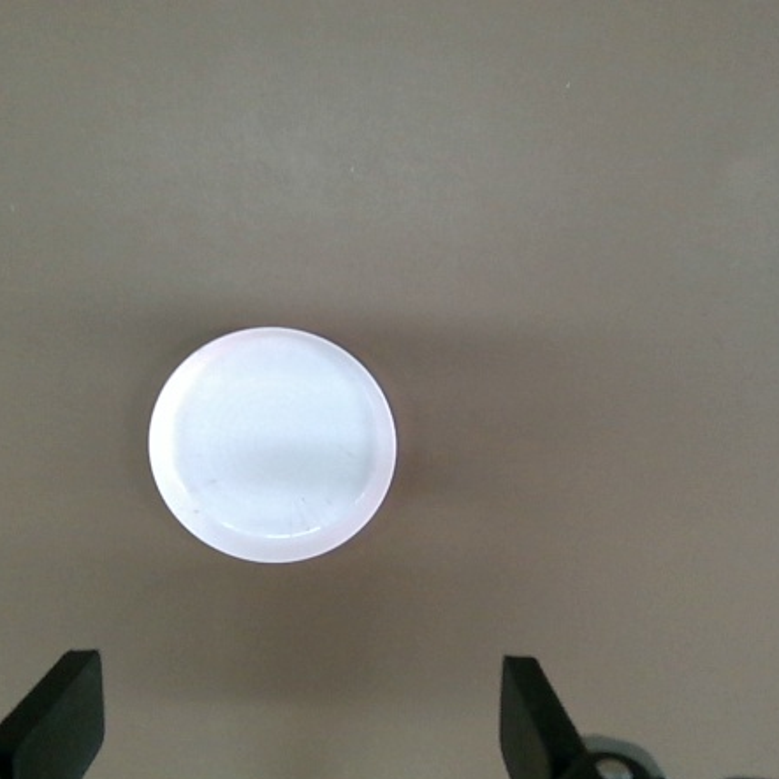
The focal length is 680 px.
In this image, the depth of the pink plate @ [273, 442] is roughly 52.6 centimetres.
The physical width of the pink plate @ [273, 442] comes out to 18.5 centimetres.
